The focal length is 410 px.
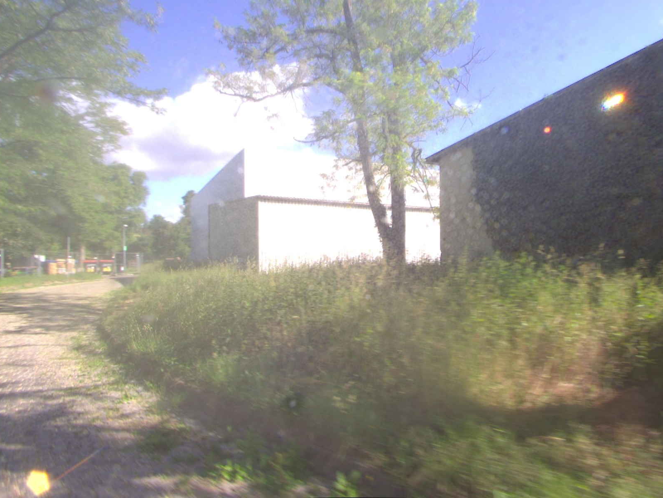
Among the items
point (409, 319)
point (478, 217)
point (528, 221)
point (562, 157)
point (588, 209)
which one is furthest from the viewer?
point (478, 217)

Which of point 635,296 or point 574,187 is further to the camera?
point 574,187

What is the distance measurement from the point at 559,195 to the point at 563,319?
641cm

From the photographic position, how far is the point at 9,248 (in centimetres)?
2403

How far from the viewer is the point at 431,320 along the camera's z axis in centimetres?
431

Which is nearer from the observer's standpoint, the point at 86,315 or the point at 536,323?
the point at 536,323

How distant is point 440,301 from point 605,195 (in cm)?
650

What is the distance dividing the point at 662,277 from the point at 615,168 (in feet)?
10.3

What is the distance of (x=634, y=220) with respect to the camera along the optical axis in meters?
7.96

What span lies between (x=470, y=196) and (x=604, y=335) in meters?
8.56

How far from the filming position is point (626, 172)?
8281 mm

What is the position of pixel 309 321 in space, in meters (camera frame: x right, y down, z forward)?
(-0.28, 0.90, 5.27)

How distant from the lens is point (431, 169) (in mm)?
15442

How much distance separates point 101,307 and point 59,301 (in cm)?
251

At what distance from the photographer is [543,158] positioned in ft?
32.8

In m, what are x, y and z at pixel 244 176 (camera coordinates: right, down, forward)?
(-10.48, -8.43, 50.36)

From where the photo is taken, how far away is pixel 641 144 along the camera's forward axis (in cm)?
787

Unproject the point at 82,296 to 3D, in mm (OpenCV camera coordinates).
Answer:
(-10466, 1938, 17713)

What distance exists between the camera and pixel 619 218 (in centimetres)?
821

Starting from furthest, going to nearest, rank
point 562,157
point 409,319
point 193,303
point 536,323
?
1. point 562,157
2. point 193,303
3. point 409,319
4. point 536,323

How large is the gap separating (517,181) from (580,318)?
7068 mm

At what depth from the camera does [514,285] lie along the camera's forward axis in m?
4.65

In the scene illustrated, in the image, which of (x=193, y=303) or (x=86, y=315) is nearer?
(x=193, y=303)
